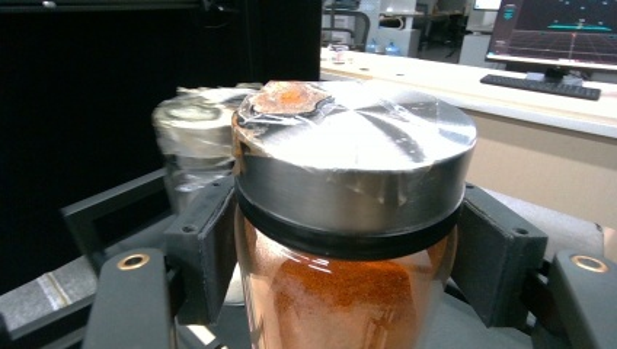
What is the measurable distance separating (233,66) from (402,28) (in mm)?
4280

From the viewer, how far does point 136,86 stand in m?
1.220

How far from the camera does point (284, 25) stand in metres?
1.007

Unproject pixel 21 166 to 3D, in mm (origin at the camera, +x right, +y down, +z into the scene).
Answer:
(-944, -31, 1033)

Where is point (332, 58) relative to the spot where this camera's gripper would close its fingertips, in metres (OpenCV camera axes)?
(0.140, -0.702, 1.758)

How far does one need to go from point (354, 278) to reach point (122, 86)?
1367 mm

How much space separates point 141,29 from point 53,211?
74.9 centimetres

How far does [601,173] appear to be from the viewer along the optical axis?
1165 mm

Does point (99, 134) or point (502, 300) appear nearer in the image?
point (502, 300)

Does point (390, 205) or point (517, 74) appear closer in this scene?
point (390, 205)

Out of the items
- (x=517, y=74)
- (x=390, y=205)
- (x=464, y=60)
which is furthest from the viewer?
(x=464, y=60)

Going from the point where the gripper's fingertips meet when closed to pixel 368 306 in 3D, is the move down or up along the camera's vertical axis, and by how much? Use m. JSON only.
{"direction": "down", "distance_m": 0.021}

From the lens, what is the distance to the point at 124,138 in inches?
49.56

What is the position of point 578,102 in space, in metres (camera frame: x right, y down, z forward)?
(1.106, -0.299, 1.279)

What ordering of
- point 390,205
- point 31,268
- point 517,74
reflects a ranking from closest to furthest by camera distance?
point 390,205 → point 31,268 → point 517,74

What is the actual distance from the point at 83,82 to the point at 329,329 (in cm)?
132.1

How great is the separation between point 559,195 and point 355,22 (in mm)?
2038

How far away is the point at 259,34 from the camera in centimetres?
106.1

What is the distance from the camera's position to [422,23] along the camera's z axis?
5050 mm

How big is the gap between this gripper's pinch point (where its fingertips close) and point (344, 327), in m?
0.048

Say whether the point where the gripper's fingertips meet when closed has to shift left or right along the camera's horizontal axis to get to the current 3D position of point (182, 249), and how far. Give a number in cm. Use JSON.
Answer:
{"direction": "left", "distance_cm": 3.7}

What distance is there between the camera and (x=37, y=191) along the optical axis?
109.3 cm

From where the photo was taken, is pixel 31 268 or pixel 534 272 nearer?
pixel 534 272

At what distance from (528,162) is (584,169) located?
0.578 feet

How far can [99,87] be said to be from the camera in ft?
3.694

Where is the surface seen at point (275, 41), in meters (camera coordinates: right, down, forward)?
(-0.106, -0.450, 1.055)

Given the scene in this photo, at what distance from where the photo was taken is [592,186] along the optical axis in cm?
119.7
